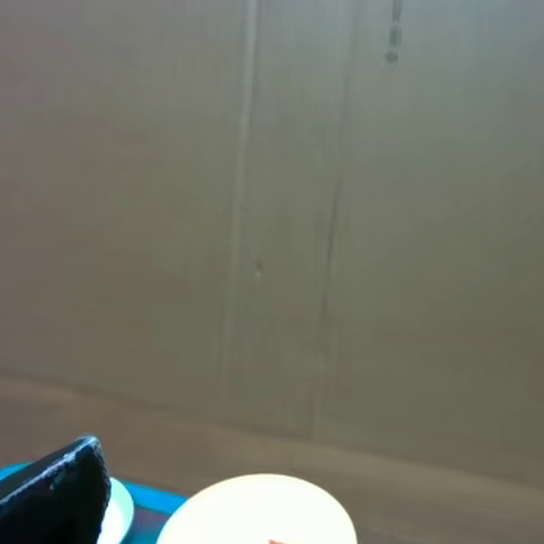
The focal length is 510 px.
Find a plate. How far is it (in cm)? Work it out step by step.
Location: (264, 519)
Opposite edges: (170, 519), (350, 519)
Apparent span = 350 − 170 = 180 px
Actual span ≈ 18.0 cm
Distance = focal length × actual span / apparent span = 510 × 18.0 / 180 = 51.0 cm
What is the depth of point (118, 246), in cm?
76.1
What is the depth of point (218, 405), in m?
0.76
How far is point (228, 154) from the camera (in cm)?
70.2
